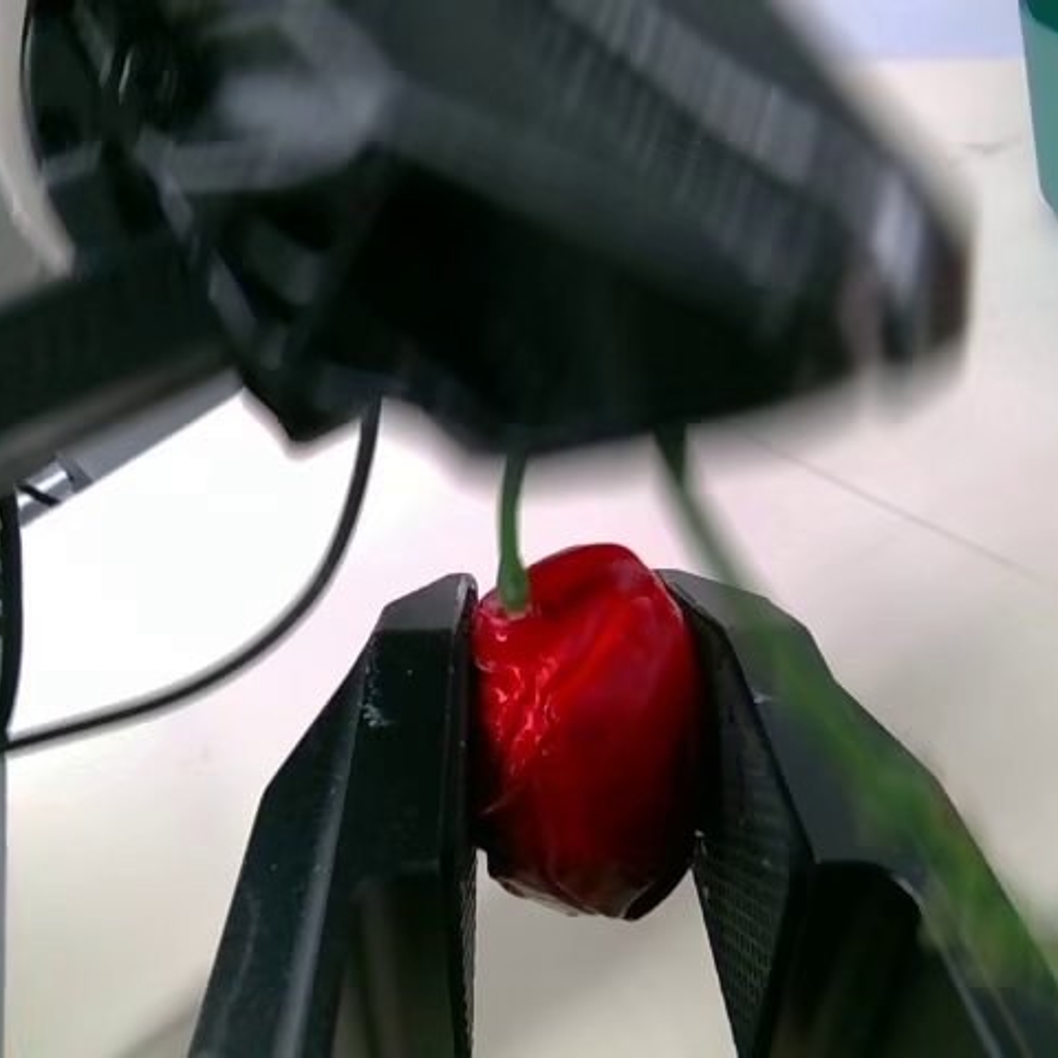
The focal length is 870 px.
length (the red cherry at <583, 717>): 3.2 cm
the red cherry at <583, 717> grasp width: 1.9 cm
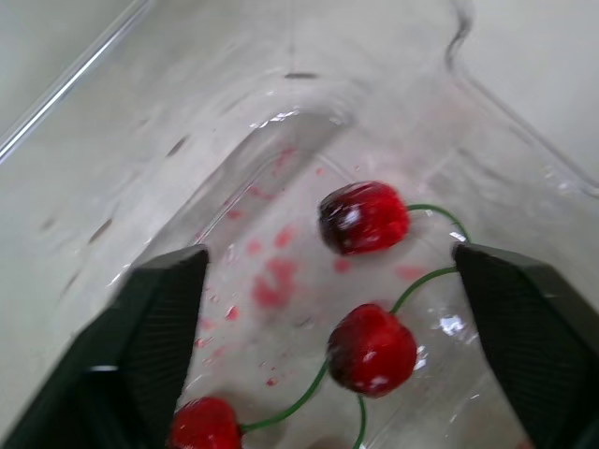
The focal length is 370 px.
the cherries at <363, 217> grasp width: 3.2 cm
